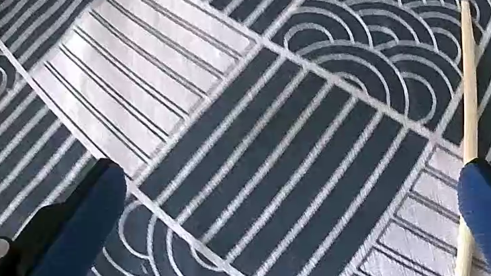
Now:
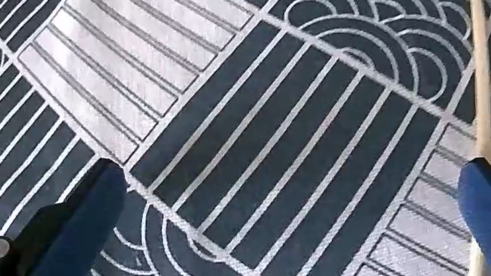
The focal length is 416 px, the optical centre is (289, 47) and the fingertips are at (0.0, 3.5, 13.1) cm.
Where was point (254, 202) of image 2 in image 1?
[253, 216]
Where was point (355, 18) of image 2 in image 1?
[351, 45]
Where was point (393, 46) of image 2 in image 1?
[386, 71]
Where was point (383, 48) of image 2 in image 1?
[377, 73]
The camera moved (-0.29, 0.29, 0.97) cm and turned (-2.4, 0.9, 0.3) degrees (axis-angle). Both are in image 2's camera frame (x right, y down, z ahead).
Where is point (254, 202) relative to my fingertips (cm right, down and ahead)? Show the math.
Same point in image 1: (253, 216)
Lens distortion: too large to triangulate
Depth ≈ 11.8 cm
Right of the camera ≈ -1.0 cm
Down from the camera ≈ 4.6 cm
Offset = (right, down, depth) - fingertips = (-1.0, 4.6, 11.8) - (0.0, 3.5, 13.1) = (-1.0, 1.1, -1.3) cm
Between the fingers? yes
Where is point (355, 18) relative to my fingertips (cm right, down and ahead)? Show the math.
Same point in image 1: (351, 45)
Lens distortion: small
Without the rotation = (351, 45) rotated by (2.4, -0.9, -0.3) degrees = (344, 27)
Shift in x = 344 - 355 = -11 px
Pixels from centre = 344 - 289 = 55 px
Depth = (focal length * move right - pixels from centre * move ahead) / shift = (416 * (-0.29) - 55 * 0.97) / (-11) = (-120.64 - 53.35) / (-11) = -173.99 / (-11) = 15.8 cm
Right of the camera = (x - centre x) * depth / focal length = (355 - 289) * 15.8 / 416 = 2.5 cm
Down from the camera = (y - centre y) * depth / focal length = (18 - 47) * 15.8 / 416 = -1.1 cm
Offset = (right, down, depth) - fingertips = (2.5, -1.1, 15.8) - (0.0, 3.5, 13.1) = (2.5, -4.6, 2.7) cm
Between the fingers? no
